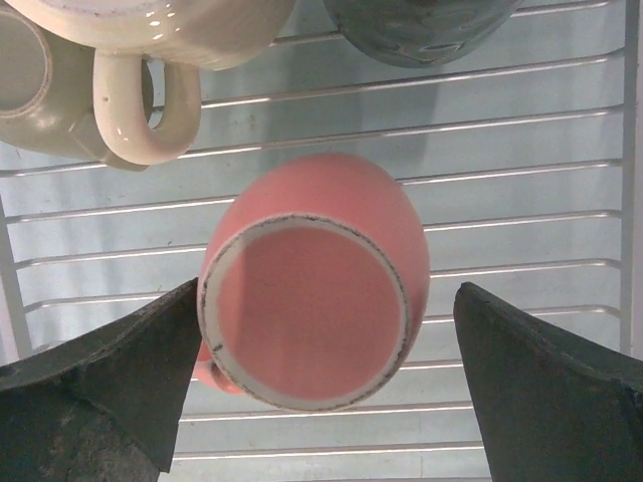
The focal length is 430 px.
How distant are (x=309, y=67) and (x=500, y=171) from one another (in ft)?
0.40

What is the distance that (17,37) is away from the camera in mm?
161

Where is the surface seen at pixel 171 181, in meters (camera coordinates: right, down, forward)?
(-0.090, -0.036, 0.264)

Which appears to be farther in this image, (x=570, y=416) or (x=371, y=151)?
(x=371, y=151)

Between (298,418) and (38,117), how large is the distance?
220 millimetres

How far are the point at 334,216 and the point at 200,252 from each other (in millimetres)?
180

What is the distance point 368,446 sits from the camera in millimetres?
280

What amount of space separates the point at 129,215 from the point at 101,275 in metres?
0.04

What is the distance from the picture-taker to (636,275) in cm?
18.5

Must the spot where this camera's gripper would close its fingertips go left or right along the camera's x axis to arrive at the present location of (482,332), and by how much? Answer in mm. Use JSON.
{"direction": "right", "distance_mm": 43}

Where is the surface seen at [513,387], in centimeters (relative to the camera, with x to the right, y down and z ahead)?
(4.5, 3.4, 9.9)

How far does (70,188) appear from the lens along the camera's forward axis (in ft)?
0.89

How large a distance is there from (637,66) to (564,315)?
5.64 inches

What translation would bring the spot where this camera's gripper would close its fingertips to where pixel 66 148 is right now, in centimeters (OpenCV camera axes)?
(-10.9, -5.6, 3.3)

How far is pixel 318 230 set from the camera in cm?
10.8

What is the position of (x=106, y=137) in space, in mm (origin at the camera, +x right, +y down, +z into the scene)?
(-73, -35, 148)

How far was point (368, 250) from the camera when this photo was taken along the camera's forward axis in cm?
10.8

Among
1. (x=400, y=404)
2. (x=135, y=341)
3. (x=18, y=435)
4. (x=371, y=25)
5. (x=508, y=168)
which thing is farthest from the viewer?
(x=400, y=404)

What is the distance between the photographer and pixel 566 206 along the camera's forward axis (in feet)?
0.80

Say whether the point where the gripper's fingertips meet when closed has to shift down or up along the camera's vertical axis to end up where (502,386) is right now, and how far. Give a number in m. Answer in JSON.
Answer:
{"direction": "down", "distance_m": 0.019}

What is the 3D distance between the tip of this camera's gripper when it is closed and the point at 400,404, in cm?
15.8

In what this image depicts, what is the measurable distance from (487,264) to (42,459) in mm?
234

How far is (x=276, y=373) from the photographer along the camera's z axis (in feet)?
0.39

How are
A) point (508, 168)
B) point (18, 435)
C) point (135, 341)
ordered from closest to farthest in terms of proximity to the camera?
point (18, 435) → point (135, 341) → point (508, 168)

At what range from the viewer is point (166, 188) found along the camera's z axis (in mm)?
265

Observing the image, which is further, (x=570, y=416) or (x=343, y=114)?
(x=343, y=114)
